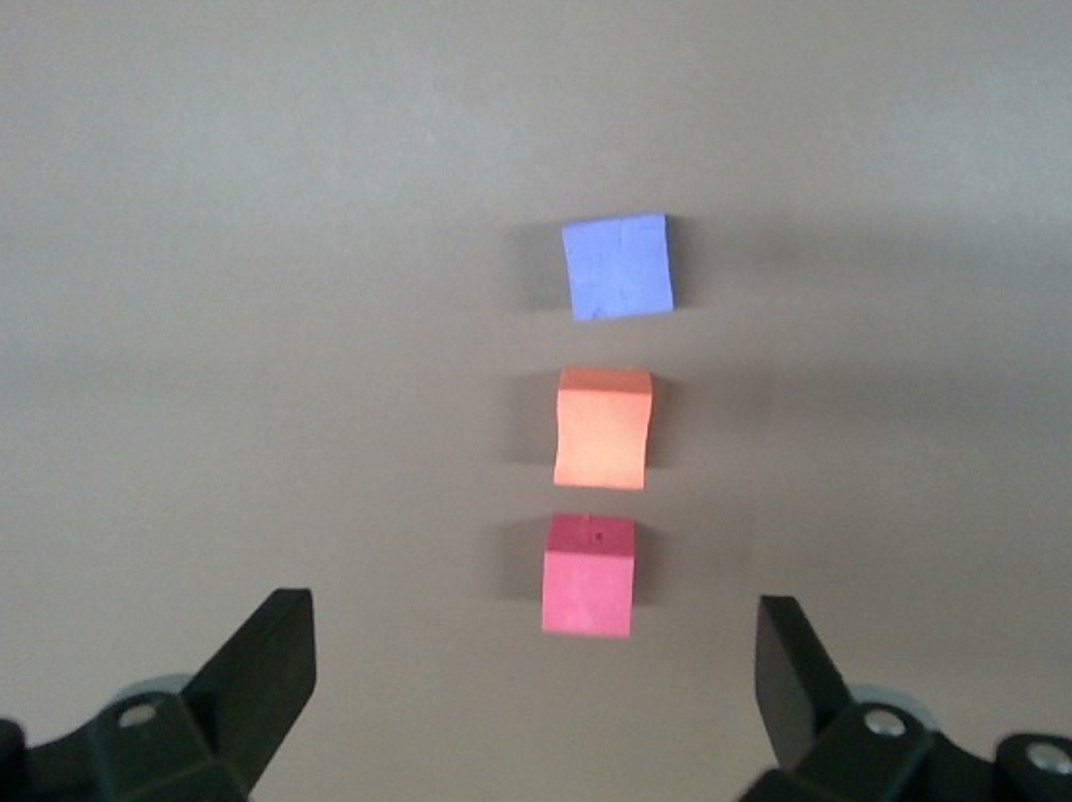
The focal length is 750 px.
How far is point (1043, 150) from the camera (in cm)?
48.4
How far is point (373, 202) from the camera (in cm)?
51.1
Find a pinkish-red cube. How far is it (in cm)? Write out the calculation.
Position in the image: (588, 560)
Opposite edges: (585, 633), (591, 515)
Apparent span = √((591 − 585)² + (633 − 515)²) = 118 px
Physical span ≈ 8.1 cm
Depth = focal length × physical span / apparent span = 750 × 8.1 / 118 = 51.5 cm
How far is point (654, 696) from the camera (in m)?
0.58
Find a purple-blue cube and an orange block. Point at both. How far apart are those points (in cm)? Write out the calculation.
Purple-blue cube: pixel (613, 254), depth ≈ 45.4 cm
Orange block: pixel (601, 403), depth ≈ 47.3 cm
Offset across the image ≈ 9.1 cm
Depth offset = 47.3 − 45.4 = 1.9 cm
Distance = √(offset across the image² + depth offset²) = √(9.1² + 1.9²) = 9.3 cm
